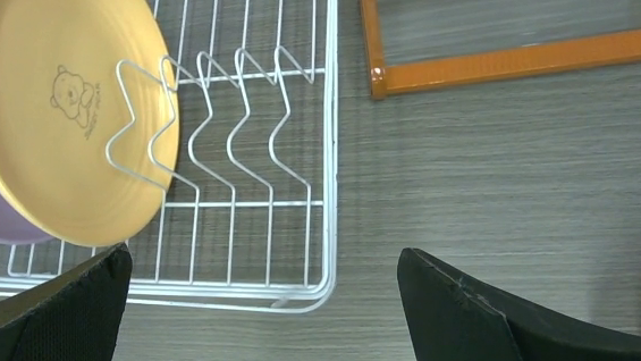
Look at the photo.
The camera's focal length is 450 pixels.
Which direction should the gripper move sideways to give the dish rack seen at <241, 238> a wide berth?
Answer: right
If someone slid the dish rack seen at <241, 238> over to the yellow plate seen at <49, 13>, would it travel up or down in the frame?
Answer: up
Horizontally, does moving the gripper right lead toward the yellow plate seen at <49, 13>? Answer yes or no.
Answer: no
